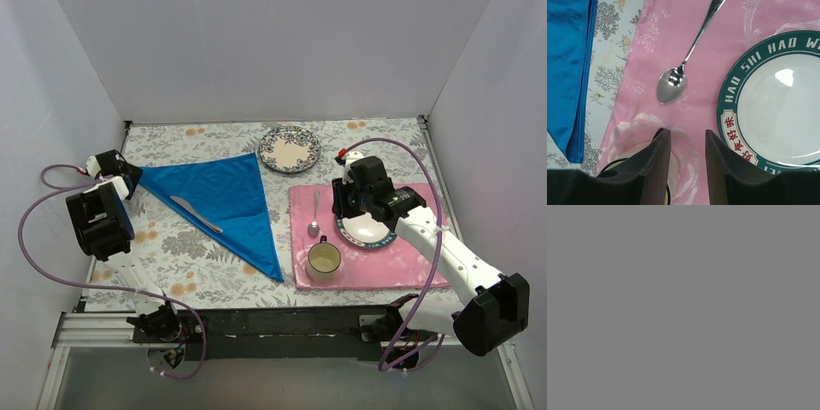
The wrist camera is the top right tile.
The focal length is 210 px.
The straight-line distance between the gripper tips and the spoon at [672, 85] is 0.14 meters.
